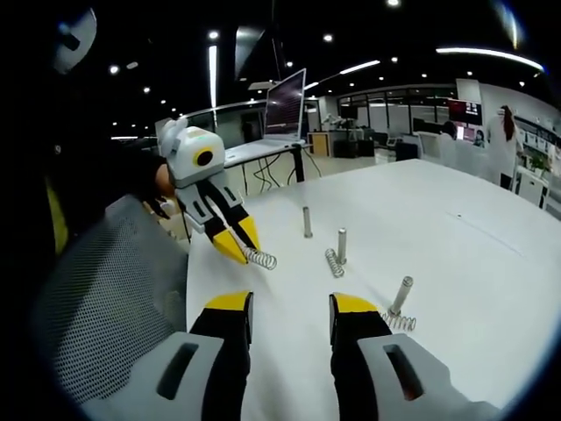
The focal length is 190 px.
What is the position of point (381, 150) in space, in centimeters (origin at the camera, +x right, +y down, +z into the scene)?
(267.2, -181.4, 457.9)

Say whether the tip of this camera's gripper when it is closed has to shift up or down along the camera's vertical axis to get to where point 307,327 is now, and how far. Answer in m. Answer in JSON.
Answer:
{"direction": "down", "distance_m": 0.066}

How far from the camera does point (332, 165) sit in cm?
395.1

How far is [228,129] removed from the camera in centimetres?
498.9

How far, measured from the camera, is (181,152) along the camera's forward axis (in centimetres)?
17.9

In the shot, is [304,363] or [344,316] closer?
[344,316]

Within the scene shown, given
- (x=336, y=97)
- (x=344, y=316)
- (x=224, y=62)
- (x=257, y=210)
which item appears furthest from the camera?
(x=336, y=97)

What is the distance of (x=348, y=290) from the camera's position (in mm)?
220

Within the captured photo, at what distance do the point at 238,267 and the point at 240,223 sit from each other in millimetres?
102

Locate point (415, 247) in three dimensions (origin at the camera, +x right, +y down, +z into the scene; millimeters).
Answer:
(223, 58, 264)

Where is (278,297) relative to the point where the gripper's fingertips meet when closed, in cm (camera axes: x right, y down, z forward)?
(-1.6, 4.8, 10.2)

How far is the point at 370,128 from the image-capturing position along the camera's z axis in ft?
16.158

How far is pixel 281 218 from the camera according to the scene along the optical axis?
43.1 cm

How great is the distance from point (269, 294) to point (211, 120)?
6061mm

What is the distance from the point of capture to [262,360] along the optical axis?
14.8 centimetres

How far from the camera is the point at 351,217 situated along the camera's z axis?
1.284 ft

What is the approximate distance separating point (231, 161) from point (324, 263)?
0.362 meters

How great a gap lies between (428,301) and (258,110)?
5.891 metres

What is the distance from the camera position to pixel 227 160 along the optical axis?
0.503 meters

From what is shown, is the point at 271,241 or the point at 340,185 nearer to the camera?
the point at 271,241

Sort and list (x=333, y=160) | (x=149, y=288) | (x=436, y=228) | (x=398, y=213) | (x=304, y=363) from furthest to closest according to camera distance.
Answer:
(x=333, y=160), (x=398, y=213), (x=436, y=228), (x=149, y=288), (x=304, y=363)

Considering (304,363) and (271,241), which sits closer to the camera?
(304,363)

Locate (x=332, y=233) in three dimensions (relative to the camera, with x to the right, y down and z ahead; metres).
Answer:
(0.086, 0.037, 0.346)

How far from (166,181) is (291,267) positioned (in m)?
0.240

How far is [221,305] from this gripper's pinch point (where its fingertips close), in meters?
0.057

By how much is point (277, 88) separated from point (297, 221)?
0.574 meters

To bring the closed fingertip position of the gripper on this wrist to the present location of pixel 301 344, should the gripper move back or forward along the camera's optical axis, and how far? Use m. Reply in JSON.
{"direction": "forward", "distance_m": 0.037}
